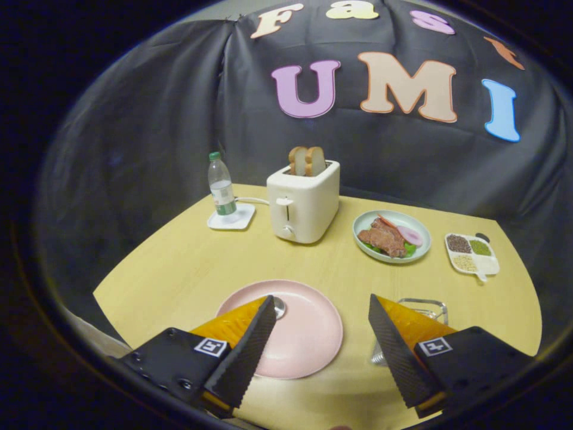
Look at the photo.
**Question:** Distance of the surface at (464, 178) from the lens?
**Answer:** 47.3 centimeters.

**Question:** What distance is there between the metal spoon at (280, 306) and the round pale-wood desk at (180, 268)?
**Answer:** 29.0 centimeters.

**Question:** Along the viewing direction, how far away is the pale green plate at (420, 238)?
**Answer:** 40.6 centimeters.

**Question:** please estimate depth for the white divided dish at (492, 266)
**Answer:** 25.0 centimeters.

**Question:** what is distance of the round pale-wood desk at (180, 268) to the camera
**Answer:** 42.7 centimeters.

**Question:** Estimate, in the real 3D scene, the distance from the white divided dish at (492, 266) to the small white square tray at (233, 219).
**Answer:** 73.1 centimeters.

